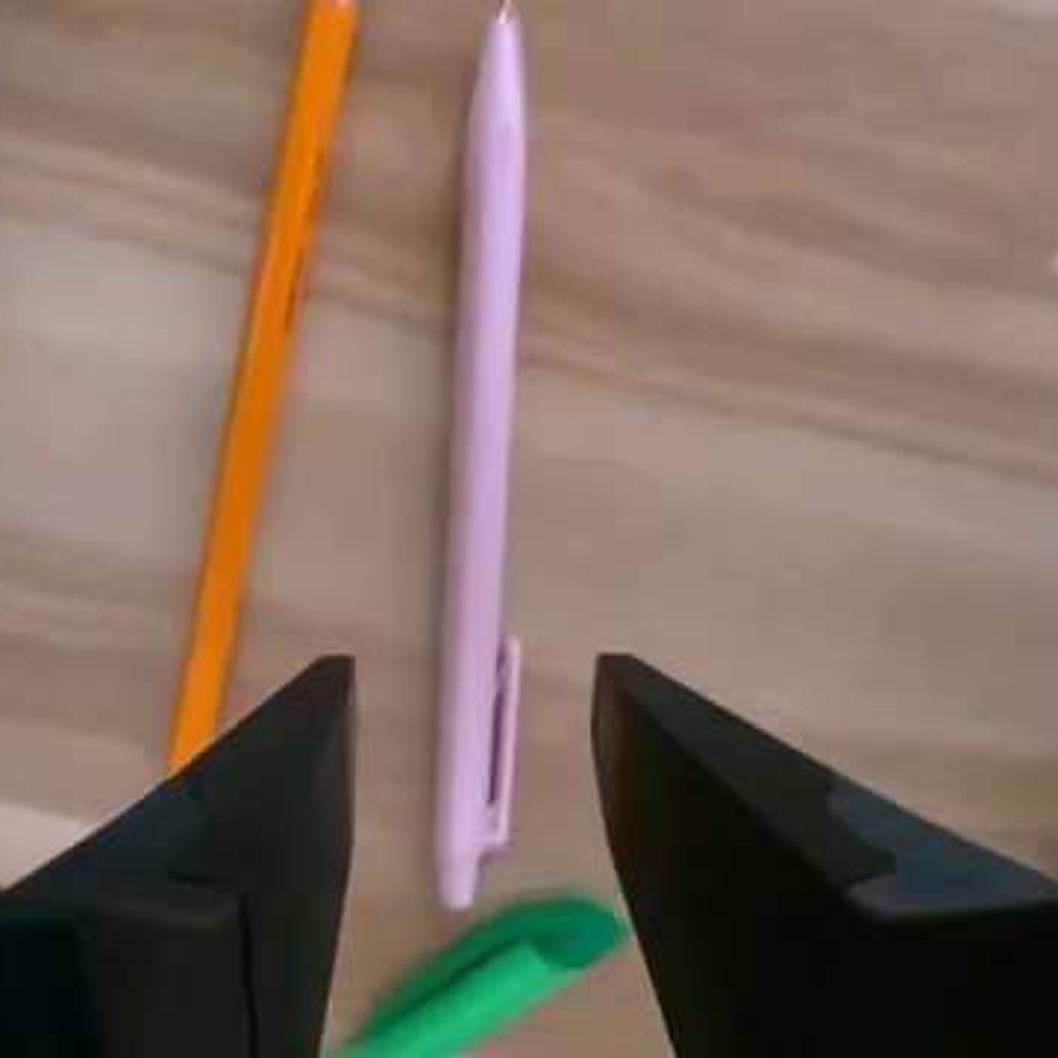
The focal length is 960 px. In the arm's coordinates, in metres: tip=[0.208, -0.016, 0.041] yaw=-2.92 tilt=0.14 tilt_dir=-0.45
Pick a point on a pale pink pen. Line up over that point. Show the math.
Pale pink pen: at (486, 442)
Going straight down, the gripper lands at: (496, 553)
Error right in the image ≈ -0.002 m
Error up in the image ≈ 0.020 m
Image right, in the arm's axes = (cos(yaw), sin(yaw)) = (cos(-2.92), sin(-2.92)) = (-0.976, -0.220)
Image up, in the arm's axes = (-sin(yaw), cos(yaw)) = (0.220, -0.976)
Move = error right · image right + error up · image up = -0.002 · (-0.976, -0.220) + 0.020 · (0.220, -0.976) = (0.006, -0.019) m
New position = tip + move = (0.208, -0.016) + (0.006, -0.019) = (0.214, -0.035) m
Distance to move = √(0.006² + (-0.019)²) = 0.01992 m
Already lined up (within 0.02 m)? 0.01992 < 0.02, so yes
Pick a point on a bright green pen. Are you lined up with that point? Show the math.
Bright green pen: at (501, 956)
Going straight down, the gripper lands at: (496, 553)
Error right in the image ≈ 0.003 m
Error up in the image ≈ -0.077 m
Image right, in the arm's axes = (cos(yaw), sin(yaw)) = (cos(-2.92), sin(-2.92)) = (-0.976, -0.220)
Image up, in the arm's axes = (-sin(yaw), cos(yaw)) = (0.220, -0.976)
Move = error right · image right + error up · image up = 0.003 · (-0.976, -0.220) + (-0.077) · (0.220, -0.976) = (-0.020, 0.074) m
New position = tip + move = (0.208, -0.016) + (-0.020, 0.074) = (0.188, 0.058) m
Distance to move = √((-0.020)² + 0.074²) = 0.077 m
Lined up (within 0.02 m)? 0.077 ≥ 0.02, so no
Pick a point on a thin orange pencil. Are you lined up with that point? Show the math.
Thin orange pencil: at (263, 351)
Going straight down, the gripper lands at: (496, 553)
Error right in the image ≈ -0.038 m
Error up in the image ≈ 0.034 m
Image right, in the arm's axes = (cos(yaw), sin(yaw)) = (cos(-2.92), sin(-2.92)) = (-0.976, -0.220)
Image up, in the arm's axes = (-sin(yaw), cos(yaw)) = (0.220, -0.976)
Move = error right · image right + error up · image up = -0.038 · (-0.976, -0.220) + 0.034 · (0.220, -0.976) = (0.045, -0.025) m
New position = tip + move = (0.208, -0.016) + (0.045, -0.025) = (0.253, -0.041) m
Distance to move = √(0.045² + (-0.025)²) = 0.051 m
Lined up (within 0.02 m)? 0.051 ≥ 0.02, so no
